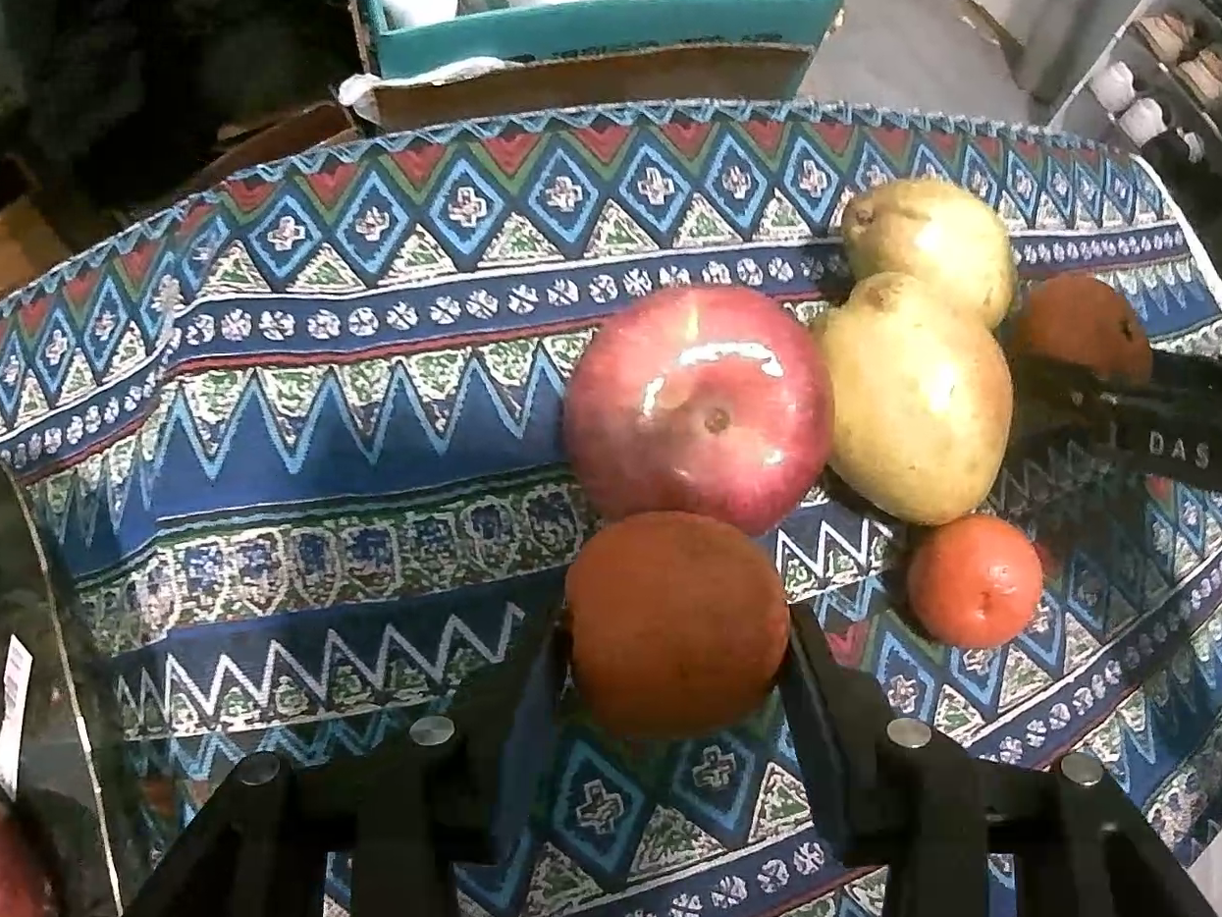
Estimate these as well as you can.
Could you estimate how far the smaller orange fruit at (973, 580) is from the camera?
16.4 cm
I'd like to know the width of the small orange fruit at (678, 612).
3.9 cm
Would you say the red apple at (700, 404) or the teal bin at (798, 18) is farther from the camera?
the teal bin
